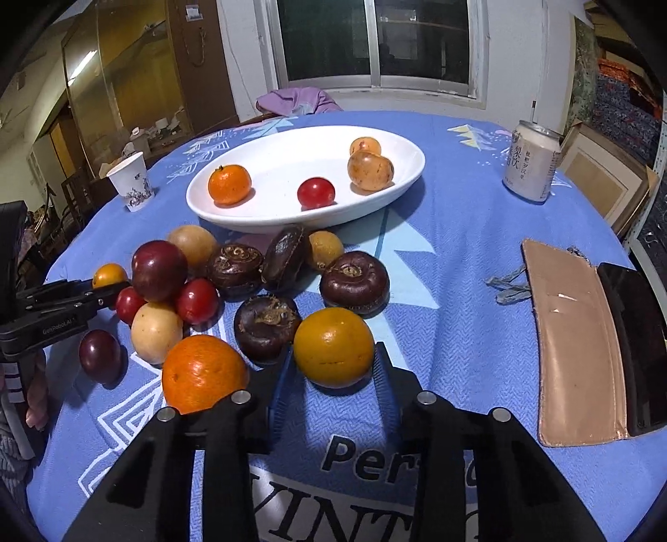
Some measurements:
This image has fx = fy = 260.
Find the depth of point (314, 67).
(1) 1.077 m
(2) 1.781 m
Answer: 1
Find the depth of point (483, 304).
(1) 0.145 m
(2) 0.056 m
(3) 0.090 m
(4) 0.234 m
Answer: 1
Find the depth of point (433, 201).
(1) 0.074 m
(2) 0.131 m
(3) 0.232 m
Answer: 3
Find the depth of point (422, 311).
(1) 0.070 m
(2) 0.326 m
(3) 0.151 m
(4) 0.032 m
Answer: 3
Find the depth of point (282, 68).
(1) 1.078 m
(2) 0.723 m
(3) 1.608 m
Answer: 1
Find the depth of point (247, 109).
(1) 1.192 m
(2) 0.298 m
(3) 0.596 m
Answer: 1
